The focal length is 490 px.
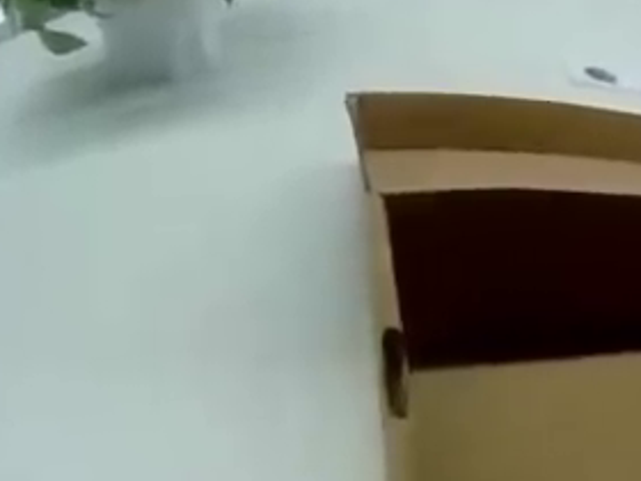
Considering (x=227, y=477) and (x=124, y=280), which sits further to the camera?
(x=124, y=280)

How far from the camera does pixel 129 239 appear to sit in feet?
1.05

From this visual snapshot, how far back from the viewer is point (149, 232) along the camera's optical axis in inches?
12.62

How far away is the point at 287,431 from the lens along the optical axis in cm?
20.8

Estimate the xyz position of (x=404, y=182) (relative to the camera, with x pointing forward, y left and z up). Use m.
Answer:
(0.261, -0.044, 0.032)

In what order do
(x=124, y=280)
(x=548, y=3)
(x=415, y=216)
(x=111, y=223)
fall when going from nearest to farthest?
1. (x=415, y=216)
2. (x=124, y=280)
3. (x=111, y=223)
4. (x=548, y=3)

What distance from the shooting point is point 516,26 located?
56.4 cm

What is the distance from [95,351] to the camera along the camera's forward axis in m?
0.26

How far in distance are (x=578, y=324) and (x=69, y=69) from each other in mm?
719

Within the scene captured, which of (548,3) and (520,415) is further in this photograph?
(548,3)

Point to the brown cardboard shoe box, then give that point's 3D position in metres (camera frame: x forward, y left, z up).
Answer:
[630, 404], at (0.192, -0.151, -0.075)

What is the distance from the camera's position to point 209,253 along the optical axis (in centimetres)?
29.7

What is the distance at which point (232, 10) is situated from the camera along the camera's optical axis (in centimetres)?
67.7

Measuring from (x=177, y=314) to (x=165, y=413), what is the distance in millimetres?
61

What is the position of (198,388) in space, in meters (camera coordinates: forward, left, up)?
(0.230, 0.063, -0.070)

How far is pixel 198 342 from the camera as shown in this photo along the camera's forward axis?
25.0cm

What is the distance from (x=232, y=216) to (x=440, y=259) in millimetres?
163

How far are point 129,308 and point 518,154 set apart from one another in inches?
10.73
